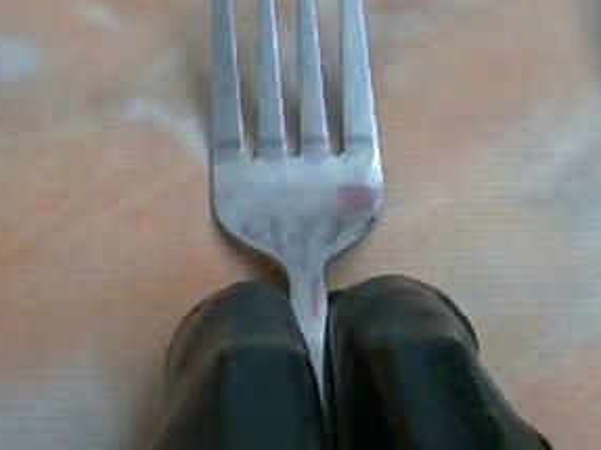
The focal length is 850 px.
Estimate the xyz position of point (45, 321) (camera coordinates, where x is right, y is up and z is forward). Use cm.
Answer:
(-3.3, -1.3, 10.7)

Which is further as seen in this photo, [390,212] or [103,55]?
[103,55]

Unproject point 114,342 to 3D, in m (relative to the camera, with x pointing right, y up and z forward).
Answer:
(-0.024, -0.015, 0.105)

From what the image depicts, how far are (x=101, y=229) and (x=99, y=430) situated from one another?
0.098 ft

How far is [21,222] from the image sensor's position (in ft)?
0.383

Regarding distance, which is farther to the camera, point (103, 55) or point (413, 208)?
point (103, 55)

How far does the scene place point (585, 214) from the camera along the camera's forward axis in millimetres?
116

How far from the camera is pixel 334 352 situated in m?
0.101

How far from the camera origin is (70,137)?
0.126 m

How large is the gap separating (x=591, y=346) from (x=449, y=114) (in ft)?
0.130

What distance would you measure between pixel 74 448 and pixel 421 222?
0.054m

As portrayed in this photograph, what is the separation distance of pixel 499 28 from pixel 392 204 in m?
0.039

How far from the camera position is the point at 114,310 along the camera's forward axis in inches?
4.24

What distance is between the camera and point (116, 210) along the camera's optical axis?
117 millimetres

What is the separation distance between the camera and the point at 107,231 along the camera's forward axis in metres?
0.115

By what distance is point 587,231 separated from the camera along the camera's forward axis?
115 mm

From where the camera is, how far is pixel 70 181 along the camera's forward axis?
0.121 metres

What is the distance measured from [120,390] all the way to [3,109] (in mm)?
54

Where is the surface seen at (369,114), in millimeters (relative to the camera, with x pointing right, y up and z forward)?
(10, 16, 125)
